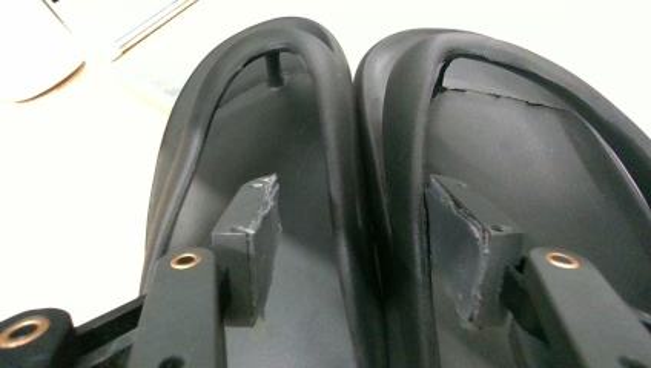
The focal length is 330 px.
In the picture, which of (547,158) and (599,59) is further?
(599,59)

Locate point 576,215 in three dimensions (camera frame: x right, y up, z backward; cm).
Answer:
(12.3, -1.5, -16.1)

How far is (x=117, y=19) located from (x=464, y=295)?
405 millimetres

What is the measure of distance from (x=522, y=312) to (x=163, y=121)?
0.814ft

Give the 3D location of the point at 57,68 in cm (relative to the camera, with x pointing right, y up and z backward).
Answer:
(-22.5, 9.9, -27.9)

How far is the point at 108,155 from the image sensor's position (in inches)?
9.21

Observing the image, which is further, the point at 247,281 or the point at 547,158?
the point at 547,158

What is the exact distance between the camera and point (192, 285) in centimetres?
6.4

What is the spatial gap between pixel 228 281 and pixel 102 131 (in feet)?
0.78

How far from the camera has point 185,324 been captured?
0.182ft

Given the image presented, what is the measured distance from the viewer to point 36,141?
0.25 metres

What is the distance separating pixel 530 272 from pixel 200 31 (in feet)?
1.04

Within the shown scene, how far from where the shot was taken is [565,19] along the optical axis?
0.24 m

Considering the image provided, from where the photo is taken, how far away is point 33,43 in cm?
26.0

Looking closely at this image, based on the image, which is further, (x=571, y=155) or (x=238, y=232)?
(x=571, y=155)

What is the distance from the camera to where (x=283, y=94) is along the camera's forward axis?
7.82 inches

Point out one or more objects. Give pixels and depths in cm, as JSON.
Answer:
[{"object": "flip-flops", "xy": [492, 154], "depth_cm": 17.5}]

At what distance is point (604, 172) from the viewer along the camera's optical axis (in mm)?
169
